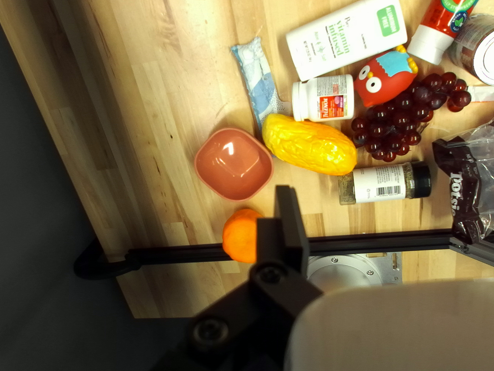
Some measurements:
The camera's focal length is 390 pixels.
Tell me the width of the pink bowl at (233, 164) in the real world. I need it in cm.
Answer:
About 9.5 centimetres
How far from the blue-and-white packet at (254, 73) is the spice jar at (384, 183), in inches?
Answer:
About 7.9 inches
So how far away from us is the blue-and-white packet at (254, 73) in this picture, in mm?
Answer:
About 454 millimetres
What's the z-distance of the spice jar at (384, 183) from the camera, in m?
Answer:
About 0.464 metres
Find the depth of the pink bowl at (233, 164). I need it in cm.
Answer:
About 52.1 centimetres
